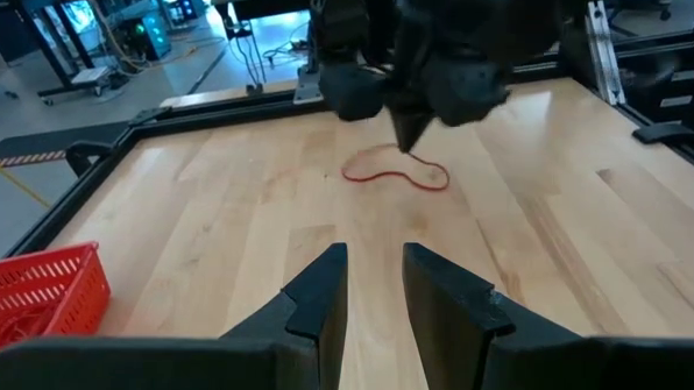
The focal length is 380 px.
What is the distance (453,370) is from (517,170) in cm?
39.6

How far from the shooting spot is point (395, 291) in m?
0.316

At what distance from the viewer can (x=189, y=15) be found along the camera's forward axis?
4901 mm

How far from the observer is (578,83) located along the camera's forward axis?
0.572 meters

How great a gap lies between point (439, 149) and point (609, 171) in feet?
0.600

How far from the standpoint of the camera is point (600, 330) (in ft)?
0.865

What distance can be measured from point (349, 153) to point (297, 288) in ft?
1.444

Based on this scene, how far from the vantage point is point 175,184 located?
0.508 m

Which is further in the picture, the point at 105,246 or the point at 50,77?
the point at 50,77

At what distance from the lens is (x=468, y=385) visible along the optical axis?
6.5 centimetres

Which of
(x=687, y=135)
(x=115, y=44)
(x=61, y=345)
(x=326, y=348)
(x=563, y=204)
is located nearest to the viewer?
(x=61, y=345)

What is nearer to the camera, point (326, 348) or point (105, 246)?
point (326, 348)

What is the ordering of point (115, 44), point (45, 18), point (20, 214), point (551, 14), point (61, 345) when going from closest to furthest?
point (61, 345)
point (551, 14)
point (20, 214)
point (45, 18)
point (115, 44)

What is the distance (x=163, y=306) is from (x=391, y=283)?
208 millimetres

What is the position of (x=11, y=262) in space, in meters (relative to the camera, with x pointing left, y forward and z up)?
(0.303, 0.331, -0.061)

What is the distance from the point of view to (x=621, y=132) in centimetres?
45.4

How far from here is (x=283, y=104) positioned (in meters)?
0.634

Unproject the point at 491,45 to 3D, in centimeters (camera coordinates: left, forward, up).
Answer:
(-9.1, 23.9, 9.4)

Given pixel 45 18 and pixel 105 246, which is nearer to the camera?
pixel 105 246

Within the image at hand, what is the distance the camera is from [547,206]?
371mm

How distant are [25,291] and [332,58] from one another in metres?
0.475

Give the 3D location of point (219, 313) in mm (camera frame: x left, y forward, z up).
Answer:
(111, 324, -103)

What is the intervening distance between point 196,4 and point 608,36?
542.3cm
